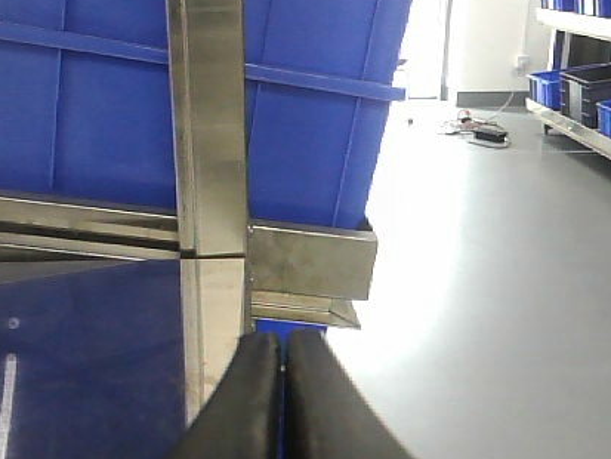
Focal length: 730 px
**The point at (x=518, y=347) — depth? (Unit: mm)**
The point at (x=518, y=347) lies at roughly 2332 millimeters from the camera.

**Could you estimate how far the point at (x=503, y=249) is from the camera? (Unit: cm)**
The point at (x=503, y=249) sits 303.5 centimeters from the camera.

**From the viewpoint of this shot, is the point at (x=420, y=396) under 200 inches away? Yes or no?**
yes

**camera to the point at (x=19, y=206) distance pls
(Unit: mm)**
Looking through the camera, the point at (x=19, y=206) is about 689 millimeters away.

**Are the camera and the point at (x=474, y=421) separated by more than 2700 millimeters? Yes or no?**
no

